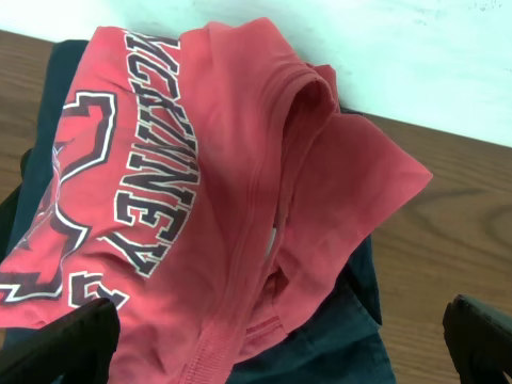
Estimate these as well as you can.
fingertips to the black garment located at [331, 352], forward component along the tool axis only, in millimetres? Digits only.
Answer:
77
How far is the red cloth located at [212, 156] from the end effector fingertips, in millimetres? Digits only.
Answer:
151
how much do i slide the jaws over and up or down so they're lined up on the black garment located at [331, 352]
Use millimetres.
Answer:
right by 30; down by 109
